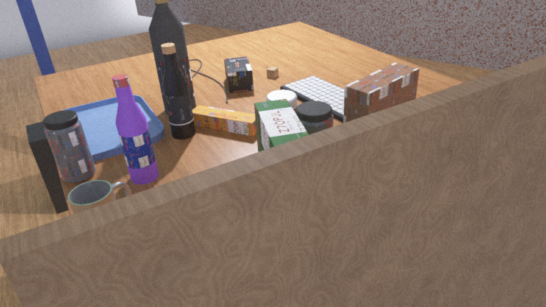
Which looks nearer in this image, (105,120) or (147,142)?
(147,142)

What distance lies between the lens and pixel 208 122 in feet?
3.667

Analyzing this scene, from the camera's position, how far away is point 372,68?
1426mm

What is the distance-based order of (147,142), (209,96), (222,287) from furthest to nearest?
(209,96), (147,142), (222,287)

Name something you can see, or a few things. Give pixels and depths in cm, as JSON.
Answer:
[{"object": "box", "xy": [225, 120], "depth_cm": 108.9}, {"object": "jar", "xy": [69, 146], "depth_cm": 89.3}, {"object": "bottle", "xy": [177, 95], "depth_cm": 102.3}]

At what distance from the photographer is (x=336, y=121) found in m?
1.122

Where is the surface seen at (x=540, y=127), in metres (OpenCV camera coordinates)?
(0.284, -0.028, 0.462)

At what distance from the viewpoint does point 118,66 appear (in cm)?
157.4

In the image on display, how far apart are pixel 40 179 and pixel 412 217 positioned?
8.807ft

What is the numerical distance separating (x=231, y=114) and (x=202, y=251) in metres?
0.829

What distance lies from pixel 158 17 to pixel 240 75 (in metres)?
0.303

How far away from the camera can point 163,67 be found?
3.692 feet

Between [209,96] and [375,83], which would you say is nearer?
[375,83]

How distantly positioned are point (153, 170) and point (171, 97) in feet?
0.637

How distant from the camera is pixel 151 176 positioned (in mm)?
925

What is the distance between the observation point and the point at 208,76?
1431 millimetres

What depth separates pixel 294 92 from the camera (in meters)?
1.205

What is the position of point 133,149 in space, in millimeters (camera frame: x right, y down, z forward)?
(-282, -8, 880)
